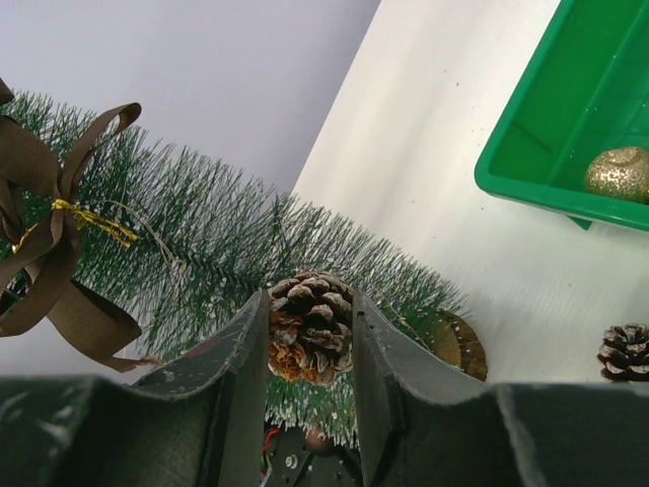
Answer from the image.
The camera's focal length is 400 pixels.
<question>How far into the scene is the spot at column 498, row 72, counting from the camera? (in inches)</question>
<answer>14.7 in</answer>
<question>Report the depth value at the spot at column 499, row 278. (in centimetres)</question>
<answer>30.2 cm</answer>
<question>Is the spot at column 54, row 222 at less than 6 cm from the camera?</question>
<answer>No</answer>
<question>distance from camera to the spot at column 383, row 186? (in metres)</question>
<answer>0.464 m</answer>
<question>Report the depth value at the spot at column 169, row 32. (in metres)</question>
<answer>0.587 m</answer>
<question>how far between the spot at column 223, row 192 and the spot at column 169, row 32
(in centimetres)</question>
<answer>50.6 cm</answer>
